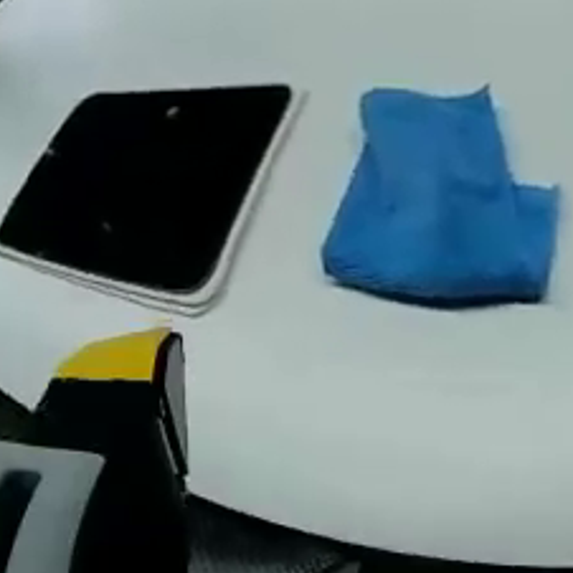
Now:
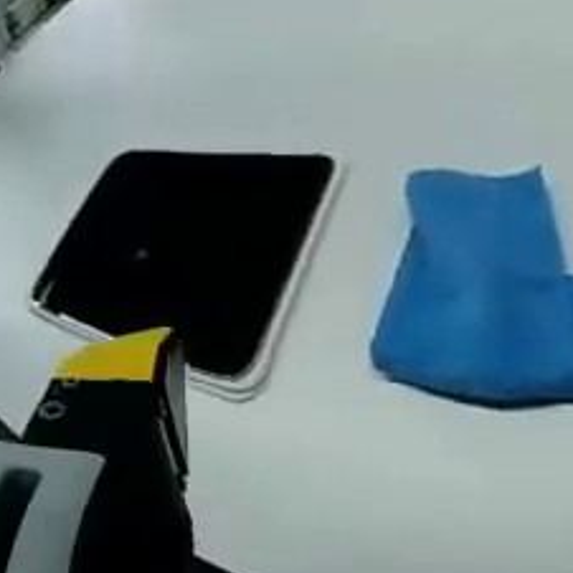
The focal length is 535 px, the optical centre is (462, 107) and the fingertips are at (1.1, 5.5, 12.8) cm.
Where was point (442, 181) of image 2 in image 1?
[394, 99]
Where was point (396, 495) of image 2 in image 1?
[345, 400]
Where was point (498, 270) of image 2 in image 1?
[447, 178]
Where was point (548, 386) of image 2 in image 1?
[493, 283]
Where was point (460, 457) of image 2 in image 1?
[407, 362]
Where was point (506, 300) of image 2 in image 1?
[454, 207]
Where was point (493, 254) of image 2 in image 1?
[442, 165]
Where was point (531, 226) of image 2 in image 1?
[479, 140]
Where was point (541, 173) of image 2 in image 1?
[489, 93]
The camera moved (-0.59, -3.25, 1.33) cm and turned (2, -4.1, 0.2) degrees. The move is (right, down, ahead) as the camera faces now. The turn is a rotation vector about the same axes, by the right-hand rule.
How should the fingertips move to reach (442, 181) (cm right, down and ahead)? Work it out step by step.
In image 1: (394, 99)
Lens distortion: small
With the camera's turn undone = (394, 99) rotated by (-2, 4.1, -0.2) degrees = (433, 118)
Parallax in y = 118 - 181 = -63 px
Pixels from centre = 118 - 107 = 11 px
Depth = (focal length * move down - pixels from centre * move ahead) / parallax = (535 * (-3.25) - 11 * 1.33) / (-63) = (-1738.75 - 14.63) / (-63) = -1753.38 / (-63) = 27.8 cm
Right of the camera = (x - centre x) * depth / focal length = (442 - 462) * 27.8 / 535 = -1.0 cm
Down from the camera = (y - centre y) * depth / focal length = (181 - 107) * 27.8 / 535 = 3.8 cm
From the fingertips = (right, down, depth) - fingertips = (-1.0, 3.8, 27.8) - (1.1, 5.5, 12.8) = (-2.1, -1.7, 15.0) cm
Between the fingers? no
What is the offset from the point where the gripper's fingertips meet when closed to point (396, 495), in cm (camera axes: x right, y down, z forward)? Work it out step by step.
In image 1: (345, 400)
Lens distortion: too large to triangulate
Estimated depth ~ 17.7 cm
Right of the camera ~ -2.7 cm
Down from the camera ~ 16.0 cm
From the fingertips = (right, down, depth) - fingertips = (-2.7, 16.0, 17.7) - (1.1, 5.5, 12.8) = (-3.8, 10.5, 4.9) cm
Between the fingers? no
